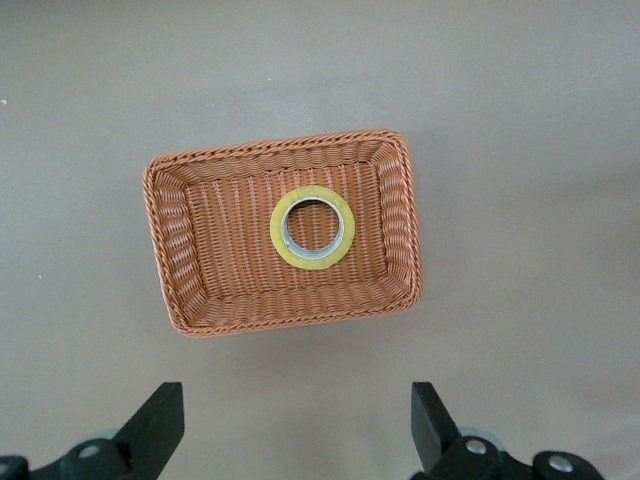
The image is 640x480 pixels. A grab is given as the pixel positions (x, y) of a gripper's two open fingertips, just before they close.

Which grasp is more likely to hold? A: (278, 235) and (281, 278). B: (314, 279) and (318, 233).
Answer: B

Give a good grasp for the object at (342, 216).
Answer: [[264, 232], [296, 228]]

